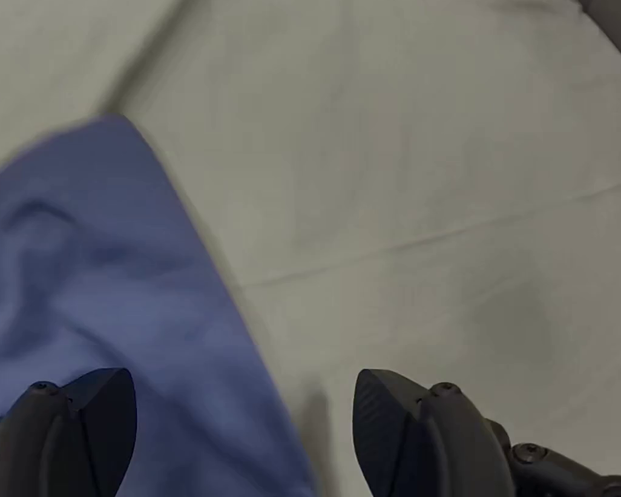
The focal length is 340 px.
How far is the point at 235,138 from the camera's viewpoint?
17.5 centimetres

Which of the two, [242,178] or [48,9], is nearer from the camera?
[242,178]

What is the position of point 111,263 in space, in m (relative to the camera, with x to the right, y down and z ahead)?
(-0.091, 0.008, 0.140)

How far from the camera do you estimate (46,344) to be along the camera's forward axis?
0.12 metres

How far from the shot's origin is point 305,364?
5.54 inches

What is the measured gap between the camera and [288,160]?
0.572 ft

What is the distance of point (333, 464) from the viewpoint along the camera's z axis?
0.419ft

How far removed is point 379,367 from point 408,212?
0.08 m

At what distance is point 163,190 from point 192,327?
0.07 metres

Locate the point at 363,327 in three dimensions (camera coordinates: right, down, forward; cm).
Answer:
(2.4, 3.5, 15.0)

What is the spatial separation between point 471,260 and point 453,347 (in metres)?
0.05

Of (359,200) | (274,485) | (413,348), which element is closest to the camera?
(274,485)

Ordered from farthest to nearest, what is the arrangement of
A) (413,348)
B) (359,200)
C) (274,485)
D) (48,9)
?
1. (48,9)
2. (359,200)
3. (413,348)
4. (274,485)

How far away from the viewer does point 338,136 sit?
0.18 m

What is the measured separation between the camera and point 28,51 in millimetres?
186

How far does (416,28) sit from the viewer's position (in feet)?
0.78

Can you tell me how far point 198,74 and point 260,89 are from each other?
4.2 centimetres

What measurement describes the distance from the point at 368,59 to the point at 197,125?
0.13m

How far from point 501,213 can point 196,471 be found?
20.1 cm

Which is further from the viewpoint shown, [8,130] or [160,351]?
[8,130]

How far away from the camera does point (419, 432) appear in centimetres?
7.2

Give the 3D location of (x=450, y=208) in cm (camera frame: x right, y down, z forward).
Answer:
(7.6, -2.0, 17.9)

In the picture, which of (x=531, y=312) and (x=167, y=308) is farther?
(x=531, y=312)
